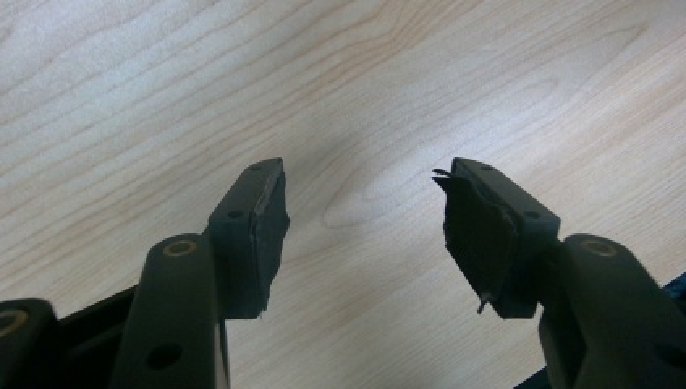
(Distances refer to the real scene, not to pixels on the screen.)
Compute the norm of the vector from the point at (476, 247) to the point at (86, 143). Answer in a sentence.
The real-world distance between the point at (476, 247) and the point at (86, 143) is approximately 15.0 centimetres.

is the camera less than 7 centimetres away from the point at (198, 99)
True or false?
false

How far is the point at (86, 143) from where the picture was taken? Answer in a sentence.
As far as I can tell, the point at (86, 143) is 14.0 centimetres from the camera.

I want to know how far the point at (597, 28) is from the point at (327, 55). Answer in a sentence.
The point at (597, 28) and the point at (327, 55) sit about 12.6 centimetres from each other.

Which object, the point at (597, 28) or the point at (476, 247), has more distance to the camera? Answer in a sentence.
Measured from the camera, the farther of the point at (597, 28) and the point at (476, 247) is the point at (597, 28).

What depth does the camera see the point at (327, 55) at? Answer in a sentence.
The distance between the lens and the point at (327, 55) is 14.7 centimetres.

